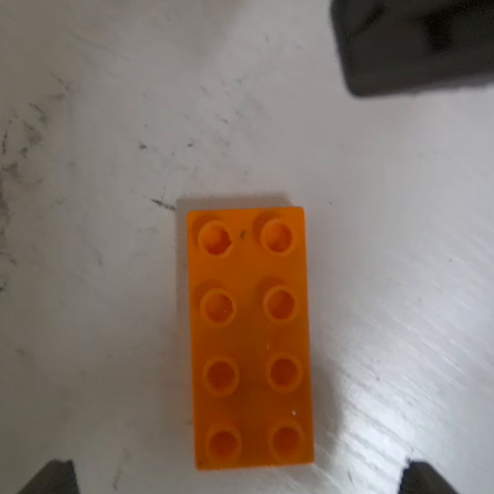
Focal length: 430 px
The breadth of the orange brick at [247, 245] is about 2.9 centimeters.
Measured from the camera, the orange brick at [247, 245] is 10.7 centimeters away.
